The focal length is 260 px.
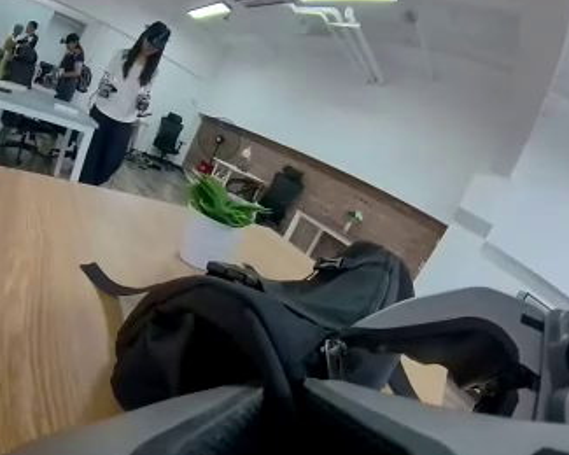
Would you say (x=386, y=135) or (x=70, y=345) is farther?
(x=386, y=135)

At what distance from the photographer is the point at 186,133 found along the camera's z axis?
5.612 meters

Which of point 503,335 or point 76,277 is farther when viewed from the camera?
point 76,277

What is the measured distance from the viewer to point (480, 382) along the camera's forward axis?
0.393 ft

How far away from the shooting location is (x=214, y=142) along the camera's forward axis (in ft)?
16.503

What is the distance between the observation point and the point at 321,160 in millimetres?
3651

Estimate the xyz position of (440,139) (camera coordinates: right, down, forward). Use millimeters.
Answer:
(1810, -1060, 2805)

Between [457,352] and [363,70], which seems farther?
[363,70]

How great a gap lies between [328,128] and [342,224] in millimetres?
1392

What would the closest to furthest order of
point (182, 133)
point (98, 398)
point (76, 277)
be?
point (98, 398) < point (76, 277) < point (182, 133)

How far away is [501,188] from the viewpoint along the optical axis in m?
2.270

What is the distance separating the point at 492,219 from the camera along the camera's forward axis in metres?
2.290

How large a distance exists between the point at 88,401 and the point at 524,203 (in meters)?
3.280

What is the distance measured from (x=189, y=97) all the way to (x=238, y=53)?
1.381m

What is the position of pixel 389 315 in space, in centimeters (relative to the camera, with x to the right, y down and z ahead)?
(5.8, 4.8, 13.4)

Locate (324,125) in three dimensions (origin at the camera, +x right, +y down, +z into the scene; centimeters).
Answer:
(57.3, -147.1, 368.2)

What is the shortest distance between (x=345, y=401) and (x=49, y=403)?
0.686 ft

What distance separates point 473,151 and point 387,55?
68.40 inches

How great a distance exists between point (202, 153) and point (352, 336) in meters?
5.611

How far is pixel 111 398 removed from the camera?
6.39 inches

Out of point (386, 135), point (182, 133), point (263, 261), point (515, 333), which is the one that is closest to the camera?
point (515, 333)

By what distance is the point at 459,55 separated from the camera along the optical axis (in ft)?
8.014

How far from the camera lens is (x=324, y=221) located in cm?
356.4
